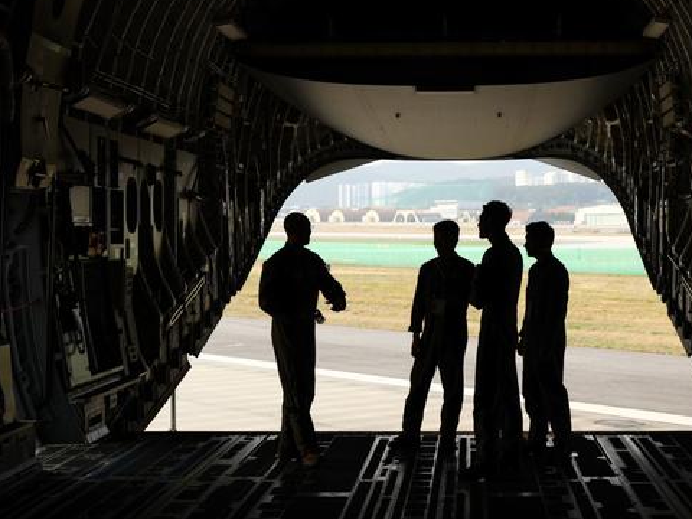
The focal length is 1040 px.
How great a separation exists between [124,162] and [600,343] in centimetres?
2996

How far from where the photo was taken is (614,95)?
559 inches

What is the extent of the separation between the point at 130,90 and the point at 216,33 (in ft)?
8.87

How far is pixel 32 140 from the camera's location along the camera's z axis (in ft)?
27.9

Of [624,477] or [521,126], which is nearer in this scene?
[624,477]

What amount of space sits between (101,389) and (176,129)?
3734 mm

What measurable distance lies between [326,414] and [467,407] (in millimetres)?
3650

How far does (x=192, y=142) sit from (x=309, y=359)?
593 centimetres

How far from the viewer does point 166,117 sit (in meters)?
11.9

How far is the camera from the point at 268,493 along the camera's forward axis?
759cm

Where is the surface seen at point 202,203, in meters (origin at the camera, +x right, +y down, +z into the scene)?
(-1.96, -0.77, 14.56)

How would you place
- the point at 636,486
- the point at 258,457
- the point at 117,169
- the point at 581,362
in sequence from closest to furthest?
the point at 636,486 → the point at 258,457 → the point at 117,169 → the point at 581,362

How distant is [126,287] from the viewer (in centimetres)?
1113

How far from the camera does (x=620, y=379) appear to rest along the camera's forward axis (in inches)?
1111

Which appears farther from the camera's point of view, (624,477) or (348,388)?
(348,388)

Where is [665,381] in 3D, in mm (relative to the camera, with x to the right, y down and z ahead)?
(8706, 3343, 27934)

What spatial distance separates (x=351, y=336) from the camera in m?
41.0

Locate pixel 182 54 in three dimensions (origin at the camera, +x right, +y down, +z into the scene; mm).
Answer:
(-1935, -2442, 12553)

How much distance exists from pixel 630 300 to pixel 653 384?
2371 centimetres

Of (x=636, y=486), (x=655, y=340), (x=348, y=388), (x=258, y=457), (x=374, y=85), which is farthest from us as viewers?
(x=655, y=340)

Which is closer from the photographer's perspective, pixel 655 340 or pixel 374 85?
pixel 374 85

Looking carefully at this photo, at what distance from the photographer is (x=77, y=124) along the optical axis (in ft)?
32.5

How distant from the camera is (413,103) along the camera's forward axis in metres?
13.7
